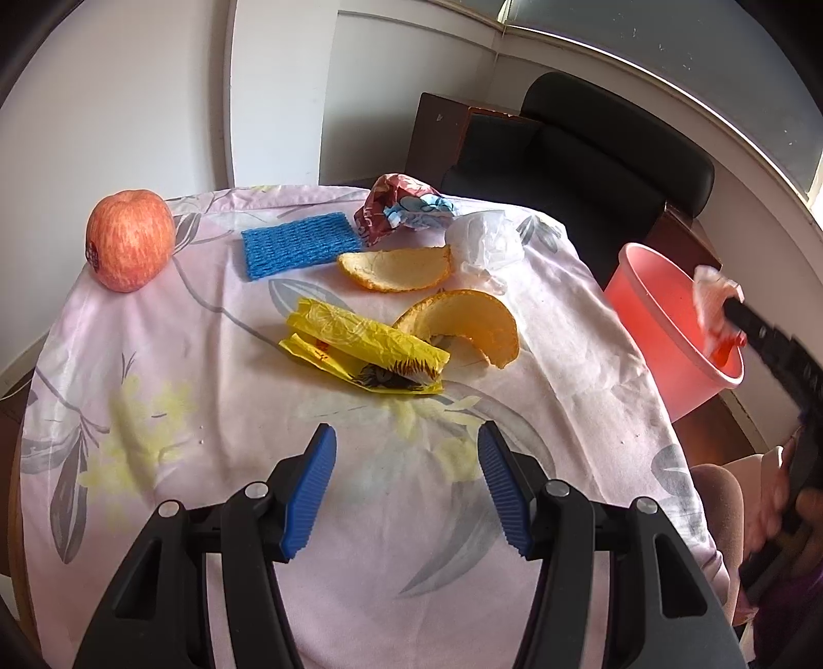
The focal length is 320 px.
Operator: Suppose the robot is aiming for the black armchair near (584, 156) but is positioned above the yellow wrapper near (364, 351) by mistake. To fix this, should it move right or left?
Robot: right
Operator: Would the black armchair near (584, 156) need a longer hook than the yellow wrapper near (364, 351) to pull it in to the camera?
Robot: yes
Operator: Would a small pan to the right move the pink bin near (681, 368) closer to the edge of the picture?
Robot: no
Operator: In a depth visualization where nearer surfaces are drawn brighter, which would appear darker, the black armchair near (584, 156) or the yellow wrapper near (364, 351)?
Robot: the black armchair
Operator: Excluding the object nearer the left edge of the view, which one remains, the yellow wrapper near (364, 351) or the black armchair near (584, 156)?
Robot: the black armchair
